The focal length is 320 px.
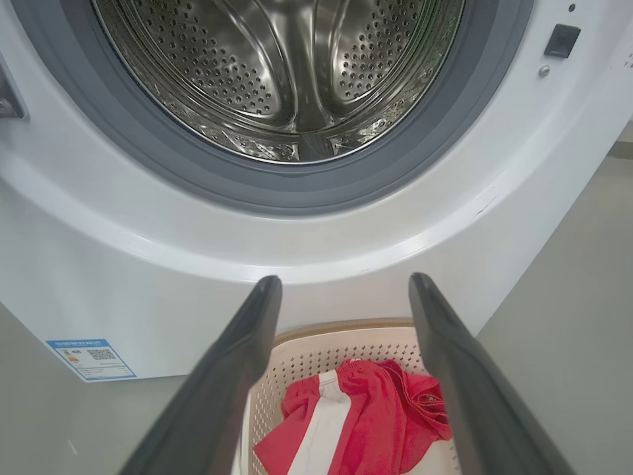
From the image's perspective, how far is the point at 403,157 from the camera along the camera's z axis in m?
0.28

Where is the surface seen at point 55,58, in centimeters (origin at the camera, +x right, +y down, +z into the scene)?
(-16.1, -11.1, 20.2)

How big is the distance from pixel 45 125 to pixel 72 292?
17.6cm

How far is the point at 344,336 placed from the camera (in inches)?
16.46

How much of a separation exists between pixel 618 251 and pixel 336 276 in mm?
795

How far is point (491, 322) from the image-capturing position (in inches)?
22.32

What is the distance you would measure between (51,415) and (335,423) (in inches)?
16.00

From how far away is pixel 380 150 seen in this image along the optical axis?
12.11 inches

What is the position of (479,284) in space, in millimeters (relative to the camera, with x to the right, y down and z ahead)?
(205, 59, 393)

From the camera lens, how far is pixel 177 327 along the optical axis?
39.4cm

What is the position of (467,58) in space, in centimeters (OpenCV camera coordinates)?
(11.7, -13.9, 23.6)

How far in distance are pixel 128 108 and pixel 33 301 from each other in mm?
242

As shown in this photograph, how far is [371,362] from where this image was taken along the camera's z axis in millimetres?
406

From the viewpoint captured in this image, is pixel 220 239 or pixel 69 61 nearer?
pixel 69 61

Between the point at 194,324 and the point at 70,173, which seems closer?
the point at 70,173

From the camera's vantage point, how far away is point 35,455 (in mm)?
423

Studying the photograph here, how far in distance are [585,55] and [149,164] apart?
34.7 centimetres

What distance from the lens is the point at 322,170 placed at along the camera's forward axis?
0.33 m

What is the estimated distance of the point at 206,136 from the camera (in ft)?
1.04

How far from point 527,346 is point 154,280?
1.914 ft

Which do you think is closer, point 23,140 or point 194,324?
point 23,140
